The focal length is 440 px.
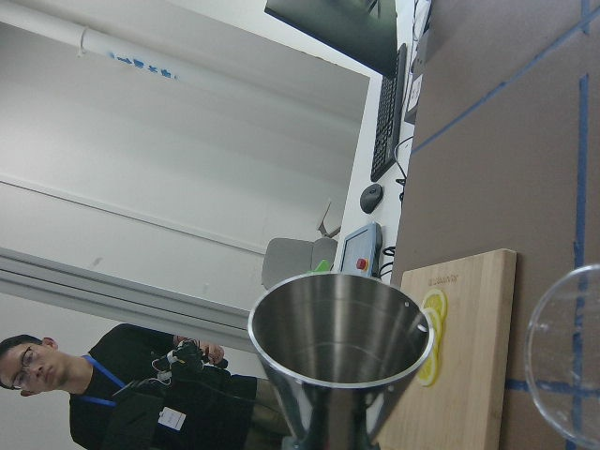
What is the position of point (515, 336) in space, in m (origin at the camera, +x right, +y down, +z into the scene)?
(0.226, 0.115, 0.459)

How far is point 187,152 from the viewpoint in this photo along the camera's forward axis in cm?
273.1

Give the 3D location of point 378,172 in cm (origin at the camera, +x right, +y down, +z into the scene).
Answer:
(23.0, -16.1, 129.0)

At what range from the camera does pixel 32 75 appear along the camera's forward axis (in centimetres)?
260.2

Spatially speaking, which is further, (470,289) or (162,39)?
(162,39)

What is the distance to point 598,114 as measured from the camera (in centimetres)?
43.2

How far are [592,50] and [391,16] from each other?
722mm

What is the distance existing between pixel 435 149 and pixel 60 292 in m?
0.639

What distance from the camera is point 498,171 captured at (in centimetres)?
56.9

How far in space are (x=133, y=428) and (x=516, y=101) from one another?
1.173 m

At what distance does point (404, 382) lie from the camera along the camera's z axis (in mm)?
164

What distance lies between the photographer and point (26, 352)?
4.871 ft

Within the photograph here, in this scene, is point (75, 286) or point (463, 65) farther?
point (463, 65)

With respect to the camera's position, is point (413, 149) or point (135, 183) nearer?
point (413, 149)

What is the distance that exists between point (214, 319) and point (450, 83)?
571 mm

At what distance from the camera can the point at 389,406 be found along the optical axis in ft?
0.555

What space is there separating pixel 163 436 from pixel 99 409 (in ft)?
0.807

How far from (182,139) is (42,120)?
31.51 inches

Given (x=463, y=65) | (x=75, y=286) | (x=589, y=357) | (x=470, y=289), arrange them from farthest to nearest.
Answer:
(x=463, y=65) → (x=75, y=286) → (x=470, y=289) → (x=589, y=357)

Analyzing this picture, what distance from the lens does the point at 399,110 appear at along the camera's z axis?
1.270 metres

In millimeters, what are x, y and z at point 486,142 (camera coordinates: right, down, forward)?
(261, -120, 614)

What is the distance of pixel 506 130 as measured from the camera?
57.5 centimetres

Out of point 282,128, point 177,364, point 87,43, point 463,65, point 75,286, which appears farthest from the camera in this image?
point 282,128
